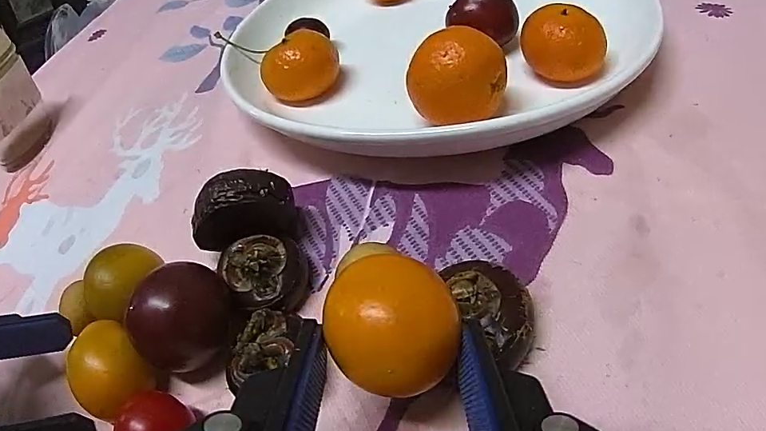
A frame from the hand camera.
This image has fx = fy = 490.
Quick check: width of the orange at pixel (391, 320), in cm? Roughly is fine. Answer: I'd say 3 centimetres.
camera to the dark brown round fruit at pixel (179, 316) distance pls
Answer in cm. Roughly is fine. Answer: Around 15 centimetres.
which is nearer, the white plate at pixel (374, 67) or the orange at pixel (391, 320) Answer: the orange
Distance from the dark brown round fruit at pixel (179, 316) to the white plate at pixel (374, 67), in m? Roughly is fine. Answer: Around 0.18 metres, point to point.
